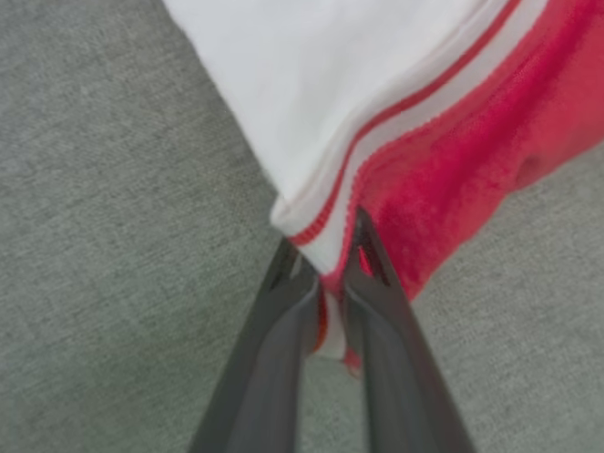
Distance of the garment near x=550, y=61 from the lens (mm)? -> 113 millimeters.
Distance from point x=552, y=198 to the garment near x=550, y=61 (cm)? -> 3.8 centimeters.
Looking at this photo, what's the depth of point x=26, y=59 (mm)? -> 108 millimeters.
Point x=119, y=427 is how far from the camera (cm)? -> 12.6 centimeters.
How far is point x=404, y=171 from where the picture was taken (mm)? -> 116 millimeters.
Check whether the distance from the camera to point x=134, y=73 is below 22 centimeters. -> Yes.
